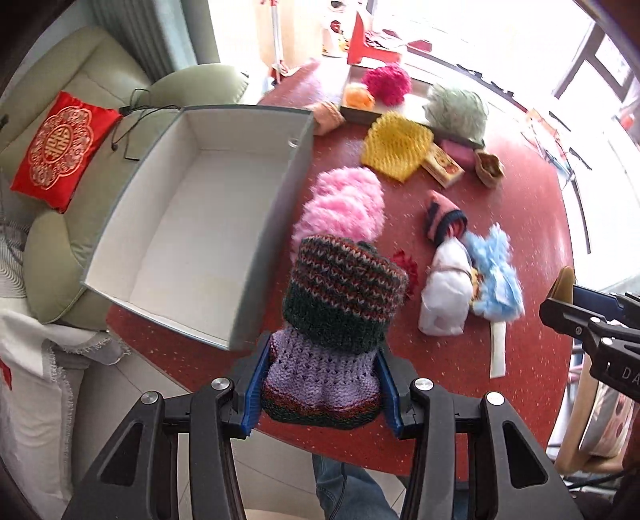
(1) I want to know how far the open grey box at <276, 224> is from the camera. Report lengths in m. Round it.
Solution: 0.24 m
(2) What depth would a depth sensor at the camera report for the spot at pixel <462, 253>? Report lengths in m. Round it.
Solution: 0.26 m
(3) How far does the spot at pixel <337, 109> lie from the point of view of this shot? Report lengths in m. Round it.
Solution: 0.34 m
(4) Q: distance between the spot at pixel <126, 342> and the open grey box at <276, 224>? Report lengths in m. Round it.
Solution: 0.27 m
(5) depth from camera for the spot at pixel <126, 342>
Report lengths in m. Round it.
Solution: 0.25 m
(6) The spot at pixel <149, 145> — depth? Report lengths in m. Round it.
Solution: 0.48 m
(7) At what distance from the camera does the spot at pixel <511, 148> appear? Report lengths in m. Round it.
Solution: 0.42 m
